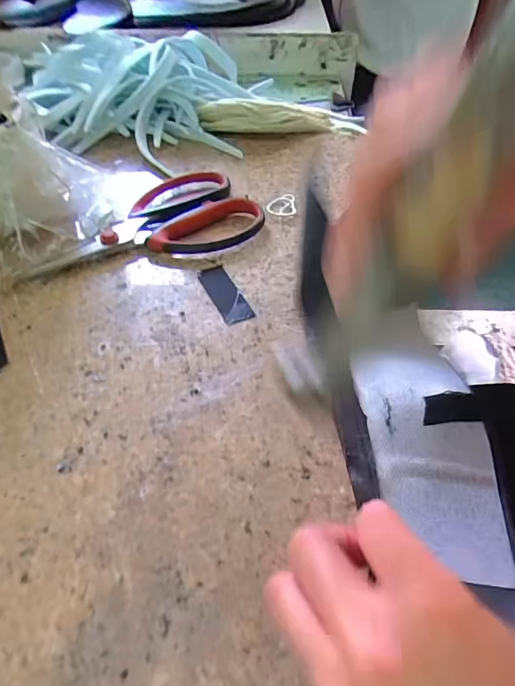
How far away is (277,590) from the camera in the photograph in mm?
162

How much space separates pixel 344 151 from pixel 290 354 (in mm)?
260

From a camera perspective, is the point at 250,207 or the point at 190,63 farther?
the point at 190,63

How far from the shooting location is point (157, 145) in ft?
1.418

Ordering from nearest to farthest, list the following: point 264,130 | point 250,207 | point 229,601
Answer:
point 229,601, point 250,207, point 264,130

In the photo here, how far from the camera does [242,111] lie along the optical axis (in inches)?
16.70

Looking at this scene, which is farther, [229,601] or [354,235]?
[229,601]

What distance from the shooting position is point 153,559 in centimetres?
20.0

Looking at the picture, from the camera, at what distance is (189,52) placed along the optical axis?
0.484m

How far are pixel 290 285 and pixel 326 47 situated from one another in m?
0.446

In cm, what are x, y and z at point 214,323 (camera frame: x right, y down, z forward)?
(-2.8, -1.3, 29.0)

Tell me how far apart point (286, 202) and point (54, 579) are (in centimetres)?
31.0

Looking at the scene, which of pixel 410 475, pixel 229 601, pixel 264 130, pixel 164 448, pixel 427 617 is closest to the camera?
pixel 427 617

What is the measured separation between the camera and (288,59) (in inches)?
23.54

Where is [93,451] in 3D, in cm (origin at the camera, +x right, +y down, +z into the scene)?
(-8.7, 5.7, 23.3)

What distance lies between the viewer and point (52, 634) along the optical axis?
18.2 cm

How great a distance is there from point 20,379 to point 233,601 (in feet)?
0.571

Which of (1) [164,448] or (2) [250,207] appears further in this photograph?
(2) [250,207]

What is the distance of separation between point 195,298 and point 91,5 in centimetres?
61.6

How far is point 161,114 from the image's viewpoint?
1.524 ft

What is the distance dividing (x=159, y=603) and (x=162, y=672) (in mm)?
24

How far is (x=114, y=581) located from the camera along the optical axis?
195 millimetres

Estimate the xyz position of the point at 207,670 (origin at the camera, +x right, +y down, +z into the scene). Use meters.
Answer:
(-0.020, 0.130, 0.175)
